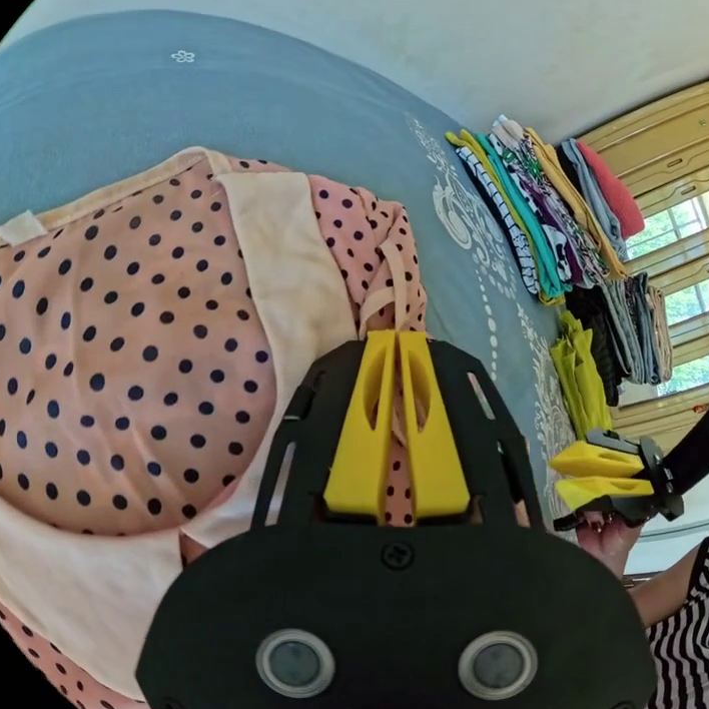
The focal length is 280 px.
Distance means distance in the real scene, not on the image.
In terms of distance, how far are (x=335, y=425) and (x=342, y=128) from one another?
0.29 m

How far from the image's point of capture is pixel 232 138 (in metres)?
0.15

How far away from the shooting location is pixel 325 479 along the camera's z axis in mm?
70

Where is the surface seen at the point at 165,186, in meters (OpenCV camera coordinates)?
(-0.107, -0.089, 0.120)

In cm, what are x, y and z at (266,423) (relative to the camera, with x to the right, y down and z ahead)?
(-4.5, 3.4, 13.8)

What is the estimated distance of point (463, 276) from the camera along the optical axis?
0.990 feet

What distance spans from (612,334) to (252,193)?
97.8 cm

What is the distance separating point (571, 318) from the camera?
1.714 ft

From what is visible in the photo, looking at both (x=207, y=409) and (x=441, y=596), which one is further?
(x=207, y=409)

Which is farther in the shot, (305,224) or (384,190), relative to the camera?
(384,190)

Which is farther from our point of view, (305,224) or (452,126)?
(452,126)

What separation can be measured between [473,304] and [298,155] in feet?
0.77

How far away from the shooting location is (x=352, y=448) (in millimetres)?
76

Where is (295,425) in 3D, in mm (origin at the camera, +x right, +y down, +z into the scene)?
(-18, 21, 84)

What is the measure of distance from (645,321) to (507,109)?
2.502 ft

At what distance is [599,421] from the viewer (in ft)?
1.55

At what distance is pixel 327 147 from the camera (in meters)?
0.21

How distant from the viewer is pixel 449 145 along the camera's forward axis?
436 mm

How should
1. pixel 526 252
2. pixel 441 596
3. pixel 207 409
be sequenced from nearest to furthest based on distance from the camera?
pixel 441 596 < pixel 207 409 < pixel 526 252

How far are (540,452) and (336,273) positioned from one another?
0.36m

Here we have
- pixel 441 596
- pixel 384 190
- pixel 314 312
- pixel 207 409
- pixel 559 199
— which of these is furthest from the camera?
pixel 559 199

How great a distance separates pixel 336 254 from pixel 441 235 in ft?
0.59

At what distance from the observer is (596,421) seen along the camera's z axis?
45.8 cm
